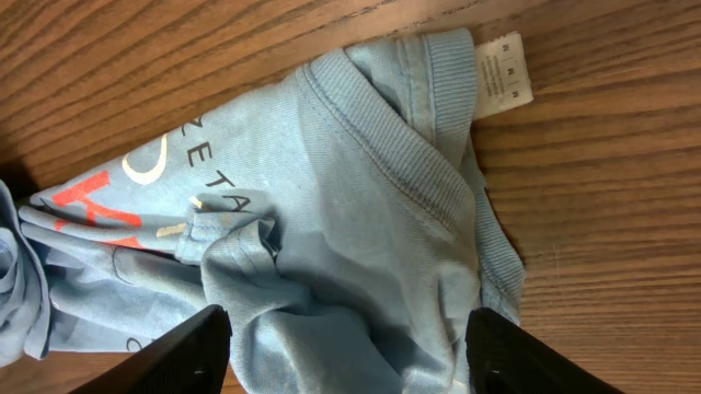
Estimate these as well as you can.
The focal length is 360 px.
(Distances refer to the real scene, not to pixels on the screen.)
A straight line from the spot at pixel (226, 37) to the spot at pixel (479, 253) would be 6 inches long.
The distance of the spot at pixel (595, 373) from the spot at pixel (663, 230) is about 3 inches.
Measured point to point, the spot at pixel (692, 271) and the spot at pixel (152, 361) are 8 inches apart.
